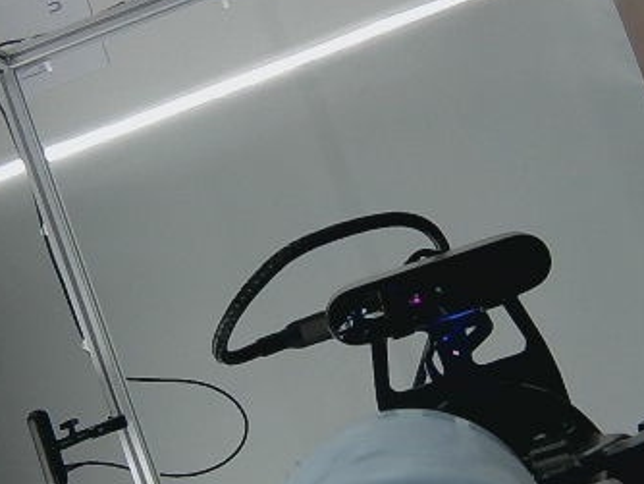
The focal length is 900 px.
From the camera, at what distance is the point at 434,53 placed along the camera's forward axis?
8.335ft

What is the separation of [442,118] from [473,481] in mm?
2453

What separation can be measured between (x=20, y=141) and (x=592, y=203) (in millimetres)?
1616

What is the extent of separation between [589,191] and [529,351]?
2.26 m

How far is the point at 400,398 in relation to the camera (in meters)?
0.35

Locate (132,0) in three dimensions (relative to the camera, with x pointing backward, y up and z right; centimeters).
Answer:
(-145.9, 38.3, -30.2)

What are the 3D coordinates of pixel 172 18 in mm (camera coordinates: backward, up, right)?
(-1489, 364, -243)

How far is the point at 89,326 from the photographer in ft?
4.66

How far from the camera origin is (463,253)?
0.34m

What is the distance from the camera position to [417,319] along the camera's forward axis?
0.34 metres

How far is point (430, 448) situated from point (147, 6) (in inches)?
55.16

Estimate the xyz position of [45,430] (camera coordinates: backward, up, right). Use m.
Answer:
(-1.355, -0.286, -0.417)

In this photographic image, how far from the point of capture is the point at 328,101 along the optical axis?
8.457ft

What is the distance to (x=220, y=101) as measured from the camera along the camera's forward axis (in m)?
2.61

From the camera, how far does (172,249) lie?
2618mm

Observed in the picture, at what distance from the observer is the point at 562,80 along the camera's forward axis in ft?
8.19
